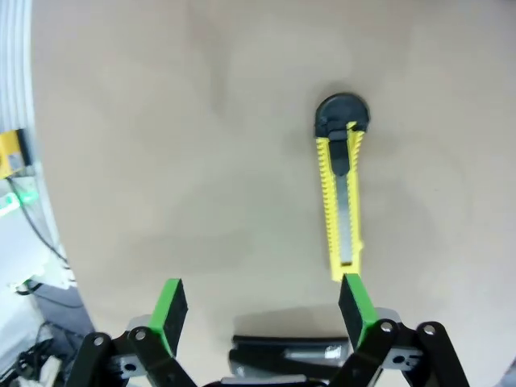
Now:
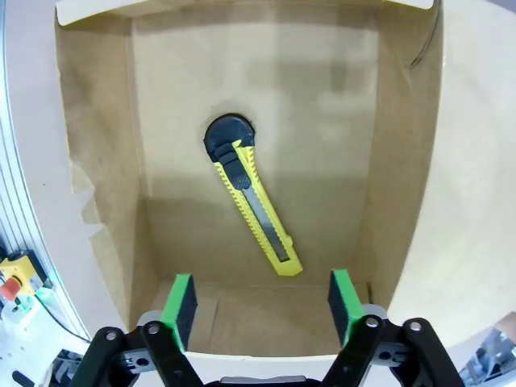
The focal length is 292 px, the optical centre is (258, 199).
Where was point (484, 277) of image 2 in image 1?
out of view
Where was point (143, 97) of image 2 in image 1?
out of view
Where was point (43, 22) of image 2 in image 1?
out of view
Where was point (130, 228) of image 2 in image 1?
out of view
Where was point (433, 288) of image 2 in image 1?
out of view
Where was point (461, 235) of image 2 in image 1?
out of view
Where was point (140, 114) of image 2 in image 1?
out of view
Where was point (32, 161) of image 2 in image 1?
out of view
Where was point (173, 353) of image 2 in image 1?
on the gripper
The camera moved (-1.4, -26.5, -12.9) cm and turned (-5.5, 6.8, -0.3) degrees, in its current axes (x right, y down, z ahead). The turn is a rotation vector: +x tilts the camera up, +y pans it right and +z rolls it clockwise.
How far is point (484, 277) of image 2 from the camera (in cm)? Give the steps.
Same point in image 1: out of view, so can't triangulate
Depth ≈ 15.4 cm
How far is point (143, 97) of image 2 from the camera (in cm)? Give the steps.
Same point in image 1: out of view, so can't triangulate
Depth ≈ 19.8 cm
